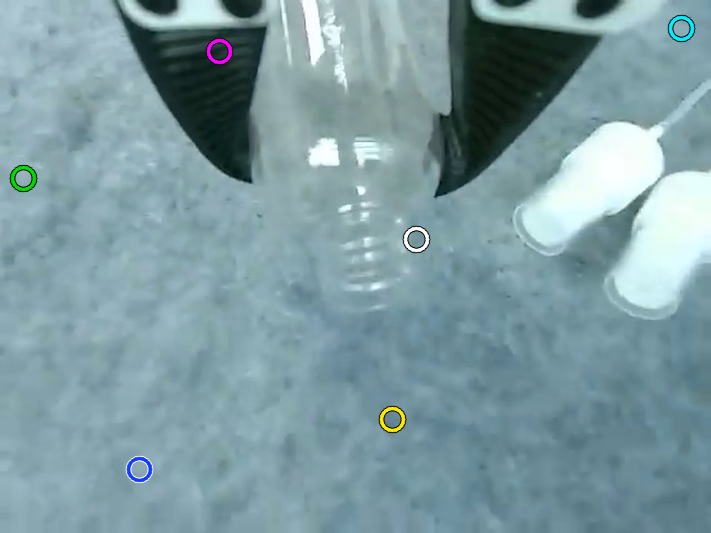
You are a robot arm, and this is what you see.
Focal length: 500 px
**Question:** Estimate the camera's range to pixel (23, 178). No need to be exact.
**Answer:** approximately 0.15m

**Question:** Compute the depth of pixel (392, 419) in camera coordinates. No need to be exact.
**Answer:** approximately 0.12m

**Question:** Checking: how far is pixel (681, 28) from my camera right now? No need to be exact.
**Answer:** approximately 0.20m

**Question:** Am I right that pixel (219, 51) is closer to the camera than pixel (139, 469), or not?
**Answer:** yes

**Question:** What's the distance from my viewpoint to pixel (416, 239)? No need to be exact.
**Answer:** approximately 0.15m

